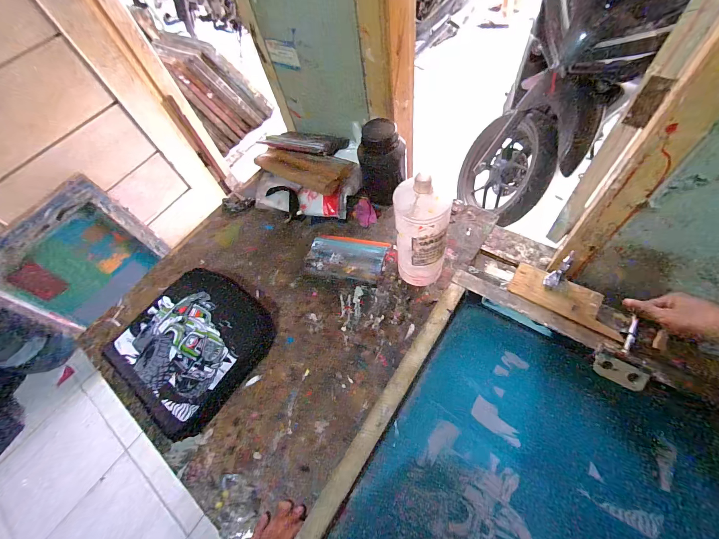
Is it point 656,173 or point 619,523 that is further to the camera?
point 656,173

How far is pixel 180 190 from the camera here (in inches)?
58.87

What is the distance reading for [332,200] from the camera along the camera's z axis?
67.9 cm

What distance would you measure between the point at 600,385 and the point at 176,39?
2.261 m

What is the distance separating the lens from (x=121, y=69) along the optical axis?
1.115m

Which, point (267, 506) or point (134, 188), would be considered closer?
point (267, 506)

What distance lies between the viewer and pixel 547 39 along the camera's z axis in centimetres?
85.6

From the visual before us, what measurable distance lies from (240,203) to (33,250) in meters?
0.843

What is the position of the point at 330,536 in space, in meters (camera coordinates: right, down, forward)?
(-0.038, 0.350, 0.400)

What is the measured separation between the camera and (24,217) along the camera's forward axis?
3.424 feet

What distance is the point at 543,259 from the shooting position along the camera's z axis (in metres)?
0.745

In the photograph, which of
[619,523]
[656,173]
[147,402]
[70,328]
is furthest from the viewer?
[70,328]

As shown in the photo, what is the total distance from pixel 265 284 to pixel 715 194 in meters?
0.718

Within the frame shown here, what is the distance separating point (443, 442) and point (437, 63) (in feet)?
8.823

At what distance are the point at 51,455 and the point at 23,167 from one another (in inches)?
40.71

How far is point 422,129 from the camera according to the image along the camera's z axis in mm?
2647

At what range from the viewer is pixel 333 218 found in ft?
2.288

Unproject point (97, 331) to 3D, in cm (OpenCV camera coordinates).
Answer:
(-56.4, 13.3, 65.8)

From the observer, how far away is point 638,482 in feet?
1.286

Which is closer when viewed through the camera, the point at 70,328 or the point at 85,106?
the point at 85,106

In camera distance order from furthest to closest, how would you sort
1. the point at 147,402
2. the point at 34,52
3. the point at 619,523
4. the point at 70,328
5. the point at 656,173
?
the point at 70,328, the point at 34,52, the point at 147,402, the point at 656,173, the point at 619,523

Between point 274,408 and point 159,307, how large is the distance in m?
0.314

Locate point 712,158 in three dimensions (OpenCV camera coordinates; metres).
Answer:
(0.436, -0.138, 0.377)
